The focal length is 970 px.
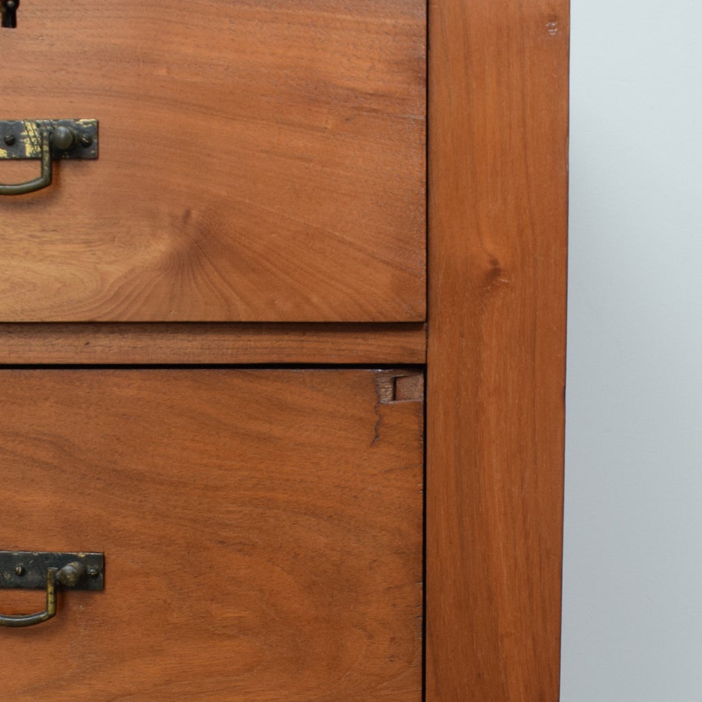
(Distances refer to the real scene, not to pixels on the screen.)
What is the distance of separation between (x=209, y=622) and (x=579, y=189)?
719 millimetres

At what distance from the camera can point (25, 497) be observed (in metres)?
0.61

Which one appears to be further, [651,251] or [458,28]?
[651,251]

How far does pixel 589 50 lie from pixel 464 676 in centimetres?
76

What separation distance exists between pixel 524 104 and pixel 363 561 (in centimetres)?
29

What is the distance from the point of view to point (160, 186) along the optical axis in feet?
1.89

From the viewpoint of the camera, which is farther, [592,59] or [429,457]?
[592,59]

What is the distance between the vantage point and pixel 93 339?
60 centimetres

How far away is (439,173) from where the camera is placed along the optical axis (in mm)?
574

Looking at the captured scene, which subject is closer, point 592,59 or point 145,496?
point 145,496

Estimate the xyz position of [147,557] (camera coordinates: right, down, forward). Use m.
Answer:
(-0.13, 0.13, 0.61)

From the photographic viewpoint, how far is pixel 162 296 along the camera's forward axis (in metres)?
0.59

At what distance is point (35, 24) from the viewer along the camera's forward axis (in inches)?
22.6

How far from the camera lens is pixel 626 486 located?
1.15m

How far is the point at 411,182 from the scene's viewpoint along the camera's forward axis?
1.87ft

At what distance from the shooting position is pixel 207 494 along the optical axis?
601 millimetres

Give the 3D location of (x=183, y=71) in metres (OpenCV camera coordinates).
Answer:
(-0.10, -0.17, 0.57)

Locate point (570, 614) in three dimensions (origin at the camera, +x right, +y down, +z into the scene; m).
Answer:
(0.27, 0.32, 1.18)

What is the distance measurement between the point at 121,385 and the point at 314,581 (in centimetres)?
17

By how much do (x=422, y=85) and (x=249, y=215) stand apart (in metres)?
0.13

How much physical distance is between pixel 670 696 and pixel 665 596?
13 cm
